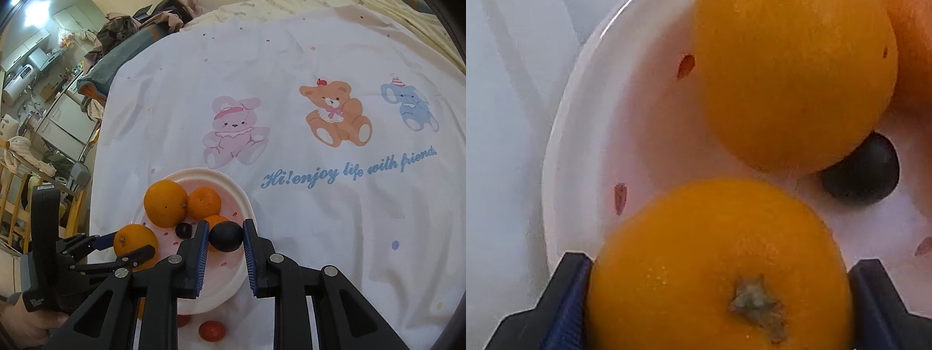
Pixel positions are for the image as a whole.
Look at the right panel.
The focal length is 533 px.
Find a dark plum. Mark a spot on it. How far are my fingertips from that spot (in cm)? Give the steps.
Where the fingertips would meet: pixel (718, 272), depth ≈ 13.1 cm
Dark plum: pixel (865, 171), depth ≈ 15.7 cm
Forward = object depth - fingertip depth = 15.7 - 13.1 = 2.6 cm
Right of the fingertips ≈ 4.4 cm
Down from the fingertips ≈ -2.3 cm
Distance = sqrt(forward^2 + right^2 + down^2) = sqrt(2.6^2 + 4.4^2 + (-2.3)^2) = 5.6 cm
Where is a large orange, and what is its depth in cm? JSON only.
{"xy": [718, 314], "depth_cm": 9.0}
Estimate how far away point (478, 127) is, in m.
0.15
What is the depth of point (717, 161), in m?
0.16
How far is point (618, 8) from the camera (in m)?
0.15
